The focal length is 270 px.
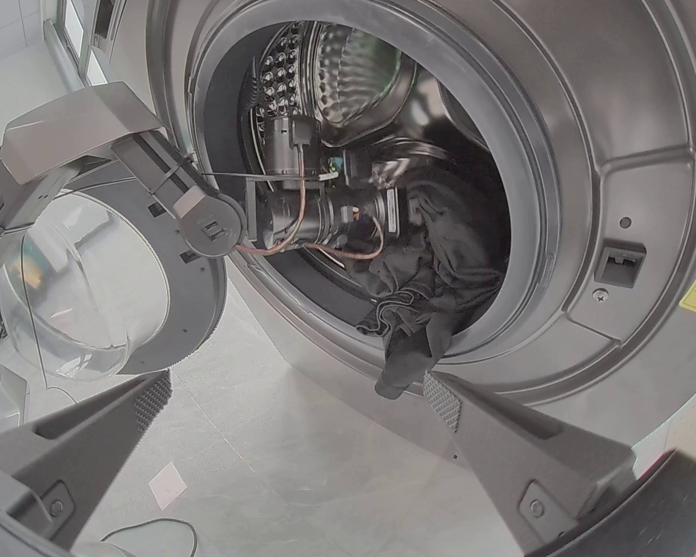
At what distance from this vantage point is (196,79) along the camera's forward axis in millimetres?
162

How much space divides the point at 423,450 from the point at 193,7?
66.6 centimetres

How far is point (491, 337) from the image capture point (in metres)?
0.187

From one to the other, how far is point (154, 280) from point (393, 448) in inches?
19.76

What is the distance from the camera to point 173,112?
0.222 metres

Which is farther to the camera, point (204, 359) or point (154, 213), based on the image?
point (204, 359)

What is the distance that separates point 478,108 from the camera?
0.096 metres

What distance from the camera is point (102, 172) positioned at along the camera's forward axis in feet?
0.743

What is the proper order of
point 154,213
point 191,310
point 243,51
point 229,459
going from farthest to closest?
1. point 229,459
2. point 191,310
3. point 154,213
4. point 243,51

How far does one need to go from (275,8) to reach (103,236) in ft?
1.076

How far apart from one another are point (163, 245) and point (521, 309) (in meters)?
0.379

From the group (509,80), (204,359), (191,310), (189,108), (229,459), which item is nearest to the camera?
(509,80)

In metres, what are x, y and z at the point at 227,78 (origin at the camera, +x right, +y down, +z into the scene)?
(-0.093, -0.162, 0.170)

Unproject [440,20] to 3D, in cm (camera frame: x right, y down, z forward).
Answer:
(4.2, -9.7, 7.8)

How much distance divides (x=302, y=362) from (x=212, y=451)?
1.021ft

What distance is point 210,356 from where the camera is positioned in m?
0.761

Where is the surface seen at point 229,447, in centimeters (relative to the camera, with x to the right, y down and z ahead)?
(-24.6, 39.3, 53.8)

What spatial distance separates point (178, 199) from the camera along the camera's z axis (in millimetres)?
180

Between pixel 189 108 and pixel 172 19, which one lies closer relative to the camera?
pixel 172 19

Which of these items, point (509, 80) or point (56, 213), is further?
point (56, 213)

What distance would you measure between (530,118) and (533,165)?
2.0 cm

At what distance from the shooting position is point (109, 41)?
172 millimetres

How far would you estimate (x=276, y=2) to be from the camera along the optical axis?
9.4 centimetres
